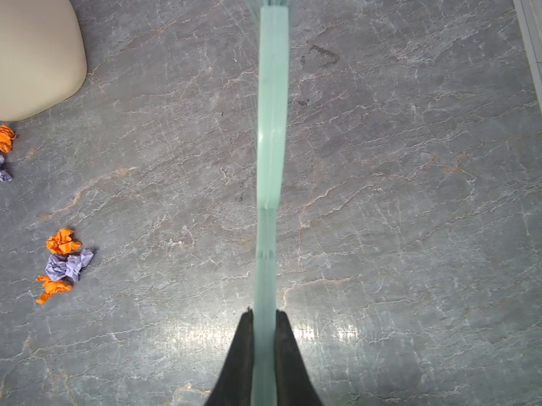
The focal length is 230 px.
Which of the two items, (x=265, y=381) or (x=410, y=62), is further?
(x=410, y=62)

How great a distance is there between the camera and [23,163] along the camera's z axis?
1.116ft

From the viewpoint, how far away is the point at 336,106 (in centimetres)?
29.3

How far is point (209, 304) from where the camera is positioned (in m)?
0.288

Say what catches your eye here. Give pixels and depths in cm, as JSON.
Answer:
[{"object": "table", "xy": [390, 210], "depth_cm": 27.5}]

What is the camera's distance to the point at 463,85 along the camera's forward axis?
0.914 ft

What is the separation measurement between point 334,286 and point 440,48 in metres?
0.304

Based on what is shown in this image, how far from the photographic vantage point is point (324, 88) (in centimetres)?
29.6

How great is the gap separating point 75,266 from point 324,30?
444 mm

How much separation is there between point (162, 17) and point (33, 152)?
282 mm

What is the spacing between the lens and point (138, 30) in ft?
1.108

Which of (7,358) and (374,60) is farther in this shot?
(7,358)

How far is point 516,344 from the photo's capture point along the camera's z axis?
250 millimetres

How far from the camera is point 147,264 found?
302 mm

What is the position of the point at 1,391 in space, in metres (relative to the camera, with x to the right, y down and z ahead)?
(-0.377, 0.246, 0.310)

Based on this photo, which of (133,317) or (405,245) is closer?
(405,245)

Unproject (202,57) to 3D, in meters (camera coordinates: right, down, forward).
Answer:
(-0.101, -0.198, 0.321)

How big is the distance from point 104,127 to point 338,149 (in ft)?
1.114
